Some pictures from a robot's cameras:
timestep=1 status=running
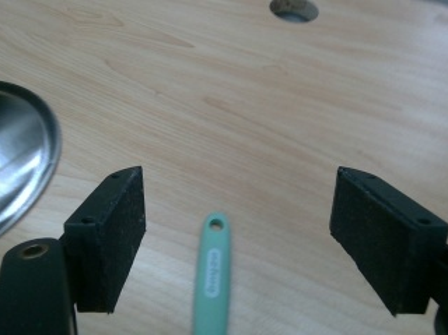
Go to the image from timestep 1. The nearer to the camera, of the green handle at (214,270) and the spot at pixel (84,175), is the green handle at (214,270).
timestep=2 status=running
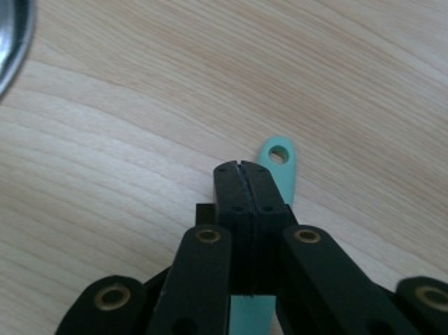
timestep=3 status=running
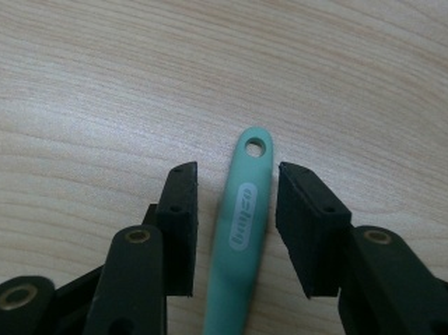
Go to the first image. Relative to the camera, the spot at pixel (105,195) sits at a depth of 7.9 centimeters.
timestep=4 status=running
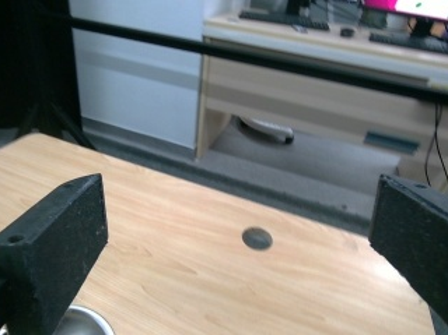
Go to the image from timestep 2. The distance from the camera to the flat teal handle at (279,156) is 12.8 centimeters.
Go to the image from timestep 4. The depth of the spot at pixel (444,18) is 130.0 centimeters.
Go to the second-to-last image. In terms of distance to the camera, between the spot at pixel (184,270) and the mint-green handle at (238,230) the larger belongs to the mint-green handle at (238,230).
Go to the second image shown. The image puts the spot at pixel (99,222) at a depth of 11.4 centimeters.
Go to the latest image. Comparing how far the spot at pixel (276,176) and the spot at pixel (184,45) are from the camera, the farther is the spot at pixel (276,176).
